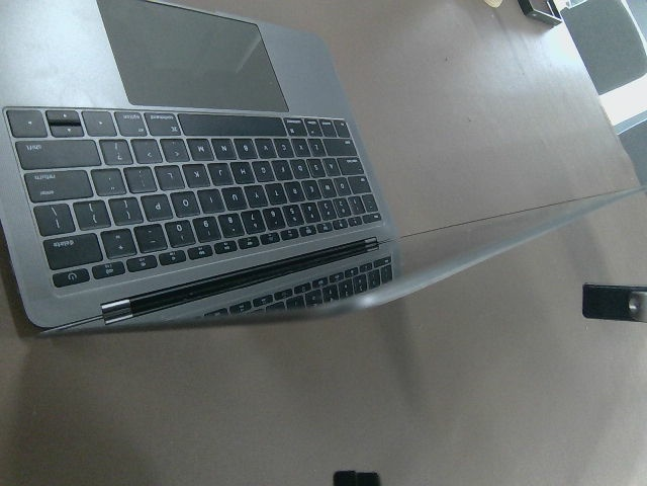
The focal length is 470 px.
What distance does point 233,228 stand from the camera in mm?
319

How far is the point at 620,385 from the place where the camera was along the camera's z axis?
27.28 inches

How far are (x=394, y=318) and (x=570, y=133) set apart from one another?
0.738 meters

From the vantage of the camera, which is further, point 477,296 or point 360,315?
point 477,296

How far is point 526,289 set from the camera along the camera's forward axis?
1.952 feet

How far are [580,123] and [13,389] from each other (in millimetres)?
1105

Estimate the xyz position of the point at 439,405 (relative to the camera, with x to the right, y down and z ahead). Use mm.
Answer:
(101, 141, 414)

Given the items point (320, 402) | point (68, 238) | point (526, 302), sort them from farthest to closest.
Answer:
point (526, 302) → point (320, 402) → point (68, 238)

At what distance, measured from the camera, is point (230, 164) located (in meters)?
0.334

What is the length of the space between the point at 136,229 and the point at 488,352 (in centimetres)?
37.5

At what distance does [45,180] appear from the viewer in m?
0.250

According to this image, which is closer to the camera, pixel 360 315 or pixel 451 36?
pixel 360 315

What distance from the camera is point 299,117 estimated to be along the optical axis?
1.317 ft

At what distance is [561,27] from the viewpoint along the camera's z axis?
3.878 ft

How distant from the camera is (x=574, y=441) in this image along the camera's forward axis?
550 mm

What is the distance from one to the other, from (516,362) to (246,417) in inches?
13.74

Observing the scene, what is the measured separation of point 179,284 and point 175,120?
0.113 m

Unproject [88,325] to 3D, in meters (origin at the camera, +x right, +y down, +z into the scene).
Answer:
(-0.121, 0.041, 0.242)

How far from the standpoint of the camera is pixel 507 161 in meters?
0.686

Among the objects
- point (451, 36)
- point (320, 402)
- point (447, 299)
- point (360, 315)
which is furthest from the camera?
point (451, 36)

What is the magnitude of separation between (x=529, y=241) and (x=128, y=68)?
54.3 centimetres

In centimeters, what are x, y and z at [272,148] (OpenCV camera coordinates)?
(-4.0, -7.6, 36.7)

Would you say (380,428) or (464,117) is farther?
(464,117)
